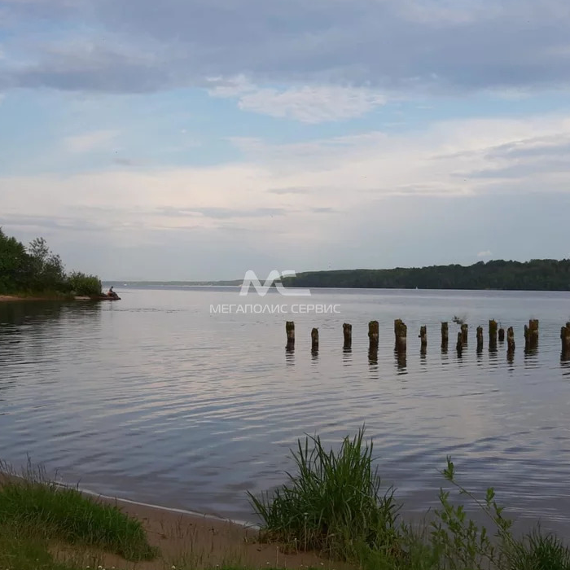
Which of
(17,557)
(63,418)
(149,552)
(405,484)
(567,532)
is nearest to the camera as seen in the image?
(17,557)

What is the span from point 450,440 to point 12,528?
10120 mm

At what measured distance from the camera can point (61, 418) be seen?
53.9 feet

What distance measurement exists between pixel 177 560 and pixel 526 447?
990 centimetres

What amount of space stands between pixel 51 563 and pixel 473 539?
371 centimetres

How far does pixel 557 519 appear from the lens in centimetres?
965

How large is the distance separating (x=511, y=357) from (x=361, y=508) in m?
28.2

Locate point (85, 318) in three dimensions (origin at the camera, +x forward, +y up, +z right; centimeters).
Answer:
(6028, -287, -1690)

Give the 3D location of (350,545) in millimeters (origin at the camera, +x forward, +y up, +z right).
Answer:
(6997, -2558, 642)

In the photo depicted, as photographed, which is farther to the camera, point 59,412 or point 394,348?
point 394,348

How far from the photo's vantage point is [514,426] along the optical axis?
16795 mm

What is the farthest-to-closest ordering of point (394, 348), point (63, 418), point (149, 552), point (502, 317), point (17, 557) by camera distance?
point (502, 317), point (394, 348), point (63, 418), point (149, 552), point (17, 557)

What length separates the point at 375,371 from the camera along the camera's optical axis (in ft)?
89.9

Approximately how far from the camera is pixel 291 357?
3226 centimetres

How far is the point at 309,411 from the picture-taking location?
18231 mm

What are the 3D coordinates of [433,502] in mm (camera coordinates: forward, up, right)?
(10314, -3129, 2140)

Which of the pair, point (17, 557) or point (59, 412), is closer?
point (17, 557)

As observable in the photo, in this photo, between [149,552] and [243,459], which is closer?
[149,552]

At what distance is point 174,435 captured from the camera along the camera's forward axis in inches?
587

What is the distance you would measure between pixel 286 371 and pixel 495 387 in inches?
298

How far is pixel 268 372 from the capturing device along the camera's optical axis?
2656 centimetres

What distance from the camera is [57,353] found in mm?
31137

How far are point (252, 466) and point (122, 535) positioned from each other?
525 cm
